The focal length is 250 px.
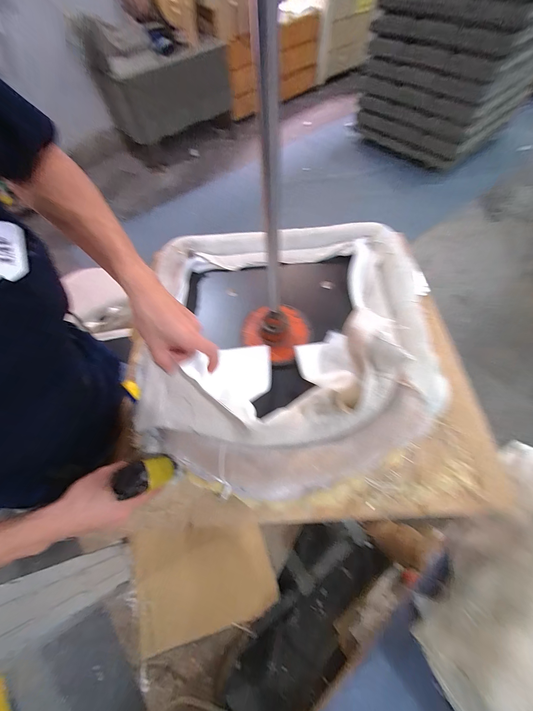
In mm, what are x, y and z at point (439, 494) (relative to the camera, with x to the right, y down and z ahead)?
(297, 239, 437)

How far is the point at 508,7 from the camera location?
56.14 inches

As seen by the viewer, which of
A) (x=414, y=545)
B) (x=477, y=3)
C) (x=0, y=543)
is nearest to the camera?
(x=0, y=543)

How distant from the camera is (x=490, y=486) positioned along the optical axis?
0.43m

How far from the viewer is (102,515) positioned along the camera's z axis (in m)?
0.34

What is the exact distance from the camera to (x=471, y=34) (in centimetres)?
160.9

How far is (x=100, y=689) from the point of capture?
1.05m

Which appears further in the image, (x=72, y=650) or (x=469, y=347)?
(x=469, y=347)

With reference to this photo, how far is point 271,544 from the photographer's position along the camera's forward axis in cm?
103.9

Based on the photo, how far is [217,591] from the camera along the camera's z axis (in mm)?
998

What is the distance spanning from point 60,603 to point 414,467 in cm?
100.1

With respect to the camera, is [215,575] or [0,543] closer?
[0,543]

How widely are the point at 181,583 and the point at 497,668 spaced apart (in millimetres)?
1057

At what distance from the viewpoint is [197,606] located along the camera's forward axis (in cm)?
97.7

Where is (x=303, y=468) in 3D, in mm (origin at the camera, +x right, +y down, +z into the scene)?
(57, 173, 388)

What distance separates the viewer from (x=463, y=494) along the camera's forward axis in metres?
0.43

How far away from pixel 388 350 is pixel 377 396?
9.1 cm

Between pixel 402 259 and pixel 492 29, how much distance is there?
2.25m

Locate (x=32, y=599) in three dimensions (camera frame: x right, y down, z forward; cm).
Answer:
(-59.8, 62.4, 65.0)

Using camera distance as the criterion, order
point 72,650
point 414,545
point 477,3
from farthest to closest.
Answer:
point 477,3 > point 72,650 > point 414,545

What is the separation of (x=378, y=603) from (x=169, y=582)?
860 millimetres

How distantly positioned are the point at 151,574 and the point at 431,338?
52.05 inches

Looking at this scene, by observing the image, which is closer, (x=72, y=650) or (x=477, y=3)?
(x=72, y=650)
